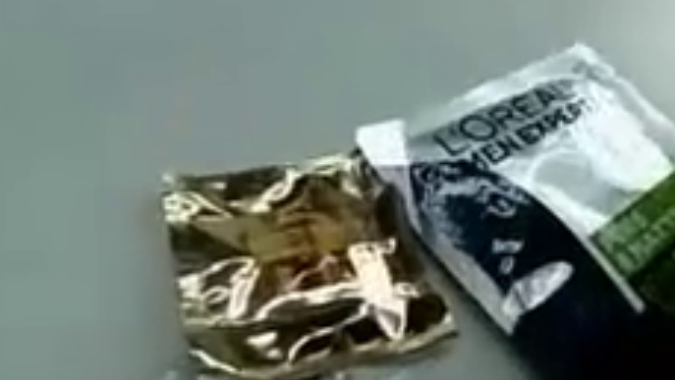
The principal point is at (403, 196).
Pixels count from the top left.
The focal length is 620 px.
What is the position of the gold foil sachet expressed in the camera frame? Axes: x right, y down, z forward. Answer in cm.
-2.4, 2.3, 15.1
